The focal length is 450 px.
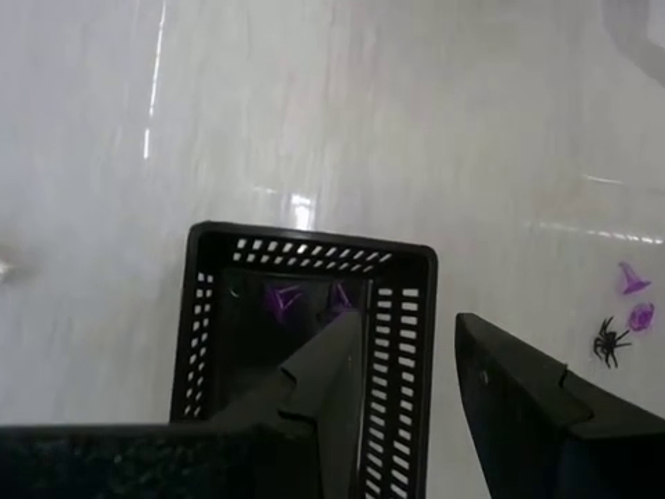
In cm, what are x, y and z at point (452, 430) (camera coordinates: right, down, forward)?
(7.3, 11.0, 26.6)

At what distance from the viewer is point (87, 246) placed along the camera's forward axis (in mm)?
223

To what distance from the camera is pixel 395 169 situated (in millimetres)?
269

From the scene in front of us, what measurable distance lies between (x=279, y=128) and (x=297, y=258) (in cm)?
7.8

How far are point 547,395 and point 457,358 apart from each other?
0.04 meters

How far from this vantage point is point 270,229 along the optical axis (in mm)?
193

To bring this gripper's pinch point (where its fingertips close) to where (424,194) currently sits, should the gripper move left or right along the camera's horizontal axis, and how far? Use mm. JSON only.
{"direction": "right", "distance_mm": 38}

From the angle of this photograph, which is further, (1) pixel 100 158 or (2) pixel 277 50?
(2) pixel 277 50

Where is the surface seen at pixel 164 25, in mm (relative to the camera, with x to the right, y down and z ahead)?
(-86, -116, 239)

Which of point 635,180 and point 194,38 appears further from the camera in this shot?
point 635,180

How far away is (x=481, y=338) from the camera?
8.6cm

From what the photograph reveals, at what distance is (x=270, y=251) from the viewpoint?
0.21 metres

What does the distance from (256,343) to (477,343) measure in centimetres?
16.8

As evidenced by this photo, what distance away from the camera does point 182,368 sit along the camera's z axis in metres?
0.18

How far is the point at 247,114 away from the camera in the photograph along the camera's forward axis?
248 millimetres

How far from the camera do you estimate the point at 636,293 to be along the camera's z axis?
0.31 meters

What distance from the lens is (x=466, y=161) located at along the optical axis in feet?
0.93

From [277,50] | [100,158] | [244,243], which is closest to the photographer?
[244,243]

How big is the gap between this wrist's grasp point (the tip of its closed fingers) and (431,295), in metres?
0.11

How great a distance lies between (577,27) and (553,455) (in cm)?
35.4

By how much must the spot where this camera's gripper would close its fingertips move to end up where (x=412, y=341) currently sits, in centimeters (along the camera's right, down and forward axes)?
(2.0, 2.5, 10.8)

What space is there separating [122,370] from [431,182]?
19.7 cm

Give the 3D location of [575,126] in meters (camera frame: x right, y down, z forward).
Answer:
(0.175, -0.088, 0.309)

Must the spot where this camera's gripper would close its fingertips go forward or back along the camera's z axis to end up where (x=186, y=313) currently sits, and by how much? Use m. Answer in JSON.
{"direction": "forward", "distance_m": 0.072}

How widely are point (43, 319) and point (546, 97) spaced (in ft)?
1.07

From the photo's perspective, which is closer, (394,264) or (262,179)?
(394,264)

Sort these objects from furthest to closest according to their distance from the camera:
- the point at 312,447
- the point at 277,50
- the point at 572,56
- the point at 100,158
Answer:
the point at 572,56 → the point at 277,50 → the point at 100,158 → the point at 312,447
